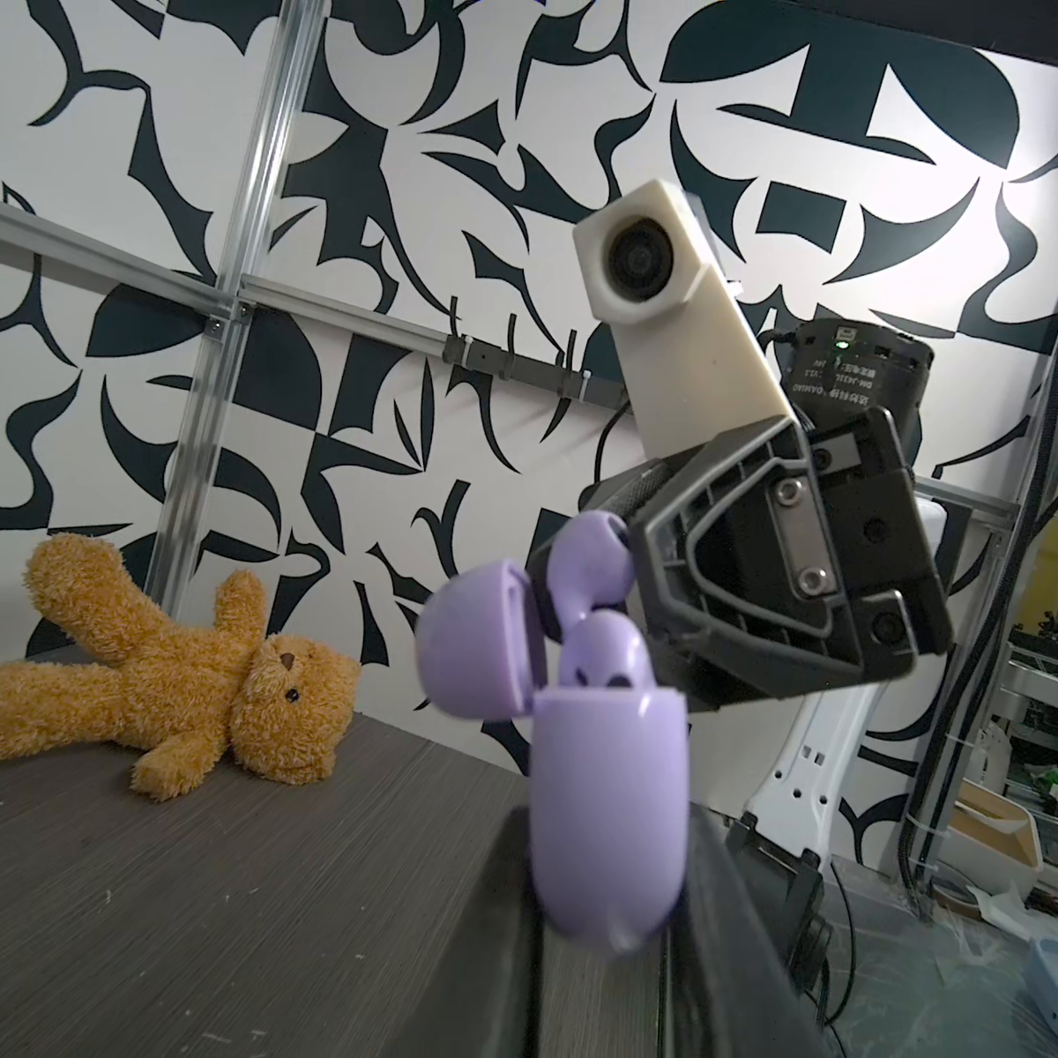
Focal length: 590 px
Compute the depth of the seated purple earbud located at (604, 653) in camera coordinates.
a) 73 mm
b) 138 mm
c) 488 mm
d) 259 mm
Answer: a
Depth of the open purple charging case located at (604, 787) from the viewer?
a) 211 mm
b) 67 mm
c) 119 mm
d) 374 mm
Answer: b
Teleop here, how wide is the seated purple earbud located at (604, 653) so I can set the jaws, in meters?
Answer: 0.011 m
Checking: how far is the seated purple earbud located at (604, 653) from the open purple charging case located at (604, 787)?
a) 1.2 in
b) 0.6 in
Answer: b
